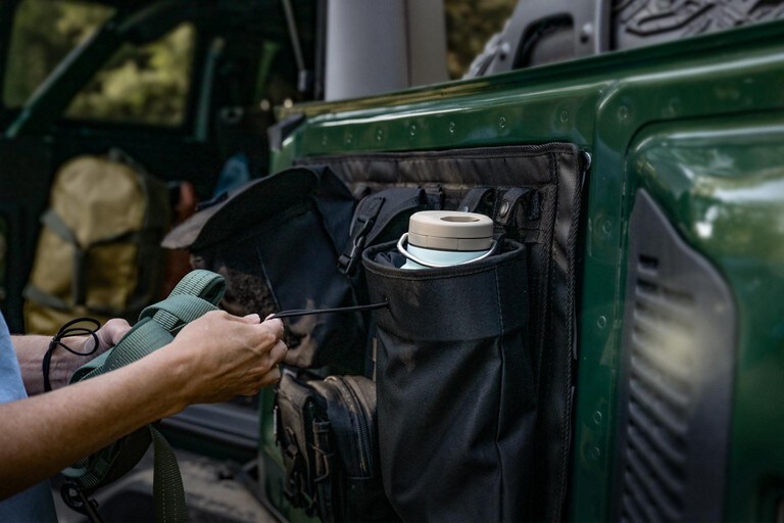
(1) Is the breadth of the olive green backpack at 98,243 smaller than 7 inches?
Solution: no
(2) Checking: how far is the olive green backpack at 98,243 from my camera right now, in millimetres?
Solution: 2322
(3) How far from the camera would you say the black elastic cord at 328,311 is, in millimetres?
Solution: 1181
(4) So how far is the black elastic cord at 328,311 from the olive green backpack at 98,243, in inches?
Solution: 50.4
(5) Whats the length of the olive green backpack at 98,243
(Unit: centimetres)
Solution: 42.1
